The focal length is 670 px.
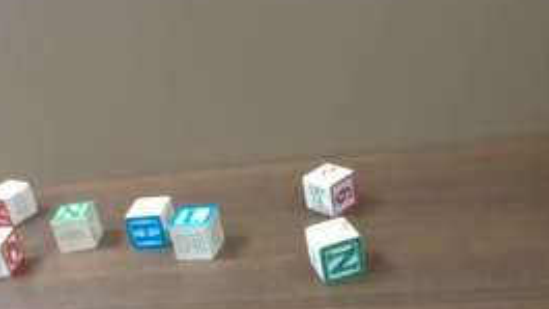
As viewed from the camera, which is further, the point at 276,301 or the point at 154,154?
the point at 154,154

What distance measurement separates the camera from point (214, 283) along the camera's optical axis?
0.47m

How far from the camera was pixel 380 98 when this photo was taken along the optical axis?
619 millimetres

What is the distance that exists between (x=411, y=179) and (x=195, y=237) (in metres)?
0.19

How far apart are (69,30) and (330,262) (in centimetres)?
34.7

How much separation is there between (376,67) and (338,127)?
0.07 meters

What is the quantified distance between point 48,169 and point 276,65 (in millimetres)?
263

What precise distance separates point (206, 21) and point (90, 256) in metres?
0.23

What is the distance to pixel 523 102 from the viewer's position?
0.60 metres

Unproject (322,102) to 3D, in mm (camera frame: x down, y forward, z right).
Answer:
(-48, 629, 45)

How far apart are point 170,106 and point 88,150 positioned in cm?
10.2

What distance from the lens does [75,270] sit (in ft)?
1.72

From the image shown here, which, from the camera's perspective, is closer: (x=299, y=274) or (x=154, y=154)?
(x=299, y=274)

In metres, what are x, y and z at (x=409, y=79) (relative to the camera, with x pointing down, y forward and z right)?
(-0.067, 0.608, 0.123)

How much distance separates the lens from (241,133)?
0.65 m

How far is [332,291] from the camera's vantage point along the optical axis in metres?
0.44

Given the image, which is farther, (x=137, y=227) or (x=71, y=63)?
(x=71, y=63)

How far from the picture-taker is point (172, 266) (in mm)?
506

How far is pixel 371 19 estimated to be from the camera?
0.59 meters

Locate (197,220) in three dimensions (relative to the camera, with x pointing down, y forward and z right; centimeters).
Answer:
(5.0, 50.2, -5.6)

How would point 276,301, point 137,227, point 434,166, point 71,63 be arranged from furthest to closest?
point 71,63 → point 434,166 → point 137,227 → point 276,301

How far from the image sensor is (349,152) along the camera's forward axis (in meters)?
0.64

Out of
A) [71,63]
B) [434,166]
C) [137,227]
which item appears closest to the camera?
[137,227]
